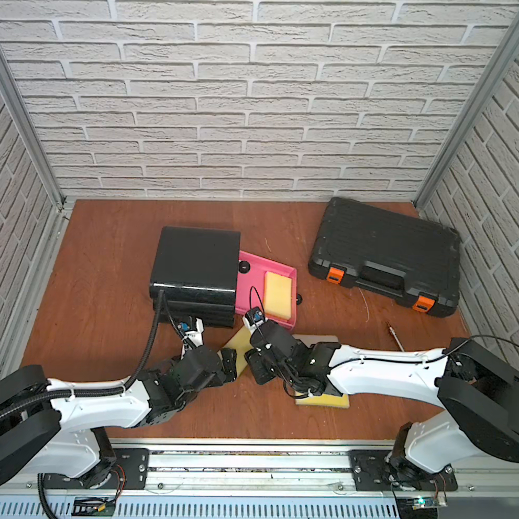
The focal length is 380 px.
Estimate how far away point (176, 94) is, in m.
0.99
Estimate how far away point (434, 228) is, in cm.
107.3
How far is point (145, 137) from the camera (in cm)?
109.9
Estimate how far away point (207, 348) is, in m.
0.69
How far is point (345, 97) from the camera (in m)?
1.00
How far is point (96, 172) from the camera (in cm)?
119.6
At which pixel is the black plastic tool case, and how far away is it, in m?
(411, 260), 1.000 m
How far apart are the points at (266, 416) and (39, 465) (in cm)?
46.7
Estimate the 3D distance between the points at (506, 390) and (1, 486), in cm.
62.7
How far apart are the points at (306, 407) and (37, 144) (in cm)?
99.0
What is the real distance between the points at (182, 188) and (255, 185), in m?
0.24
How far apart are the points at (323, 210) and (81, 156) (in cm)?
75.8
